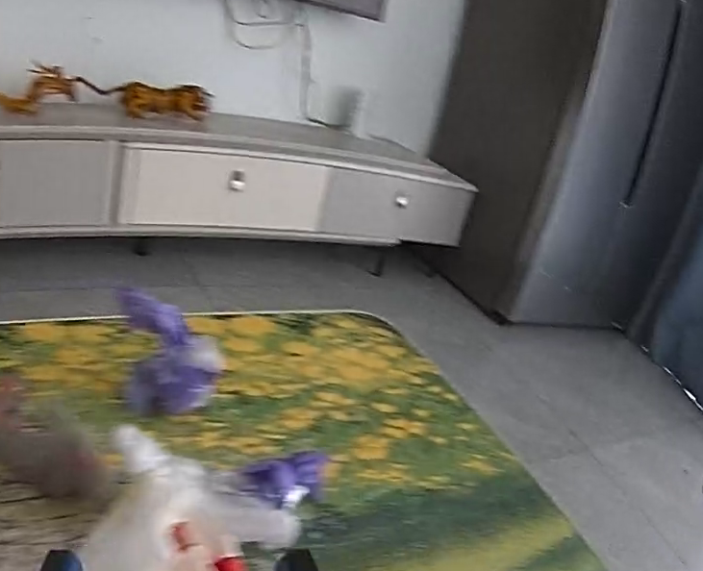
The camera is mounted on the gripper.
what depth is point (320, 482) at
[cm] Approximately 34.2 centimetres.
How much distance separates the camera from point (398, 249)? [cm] It's roughly 229.3 centimetres from the lens.
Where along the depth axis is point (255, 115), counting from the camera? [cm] Looks like 181.7 centimetres.
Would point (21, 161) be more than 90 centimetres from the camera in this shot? Yes
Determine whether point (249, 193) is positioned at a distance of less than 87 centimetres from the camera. No
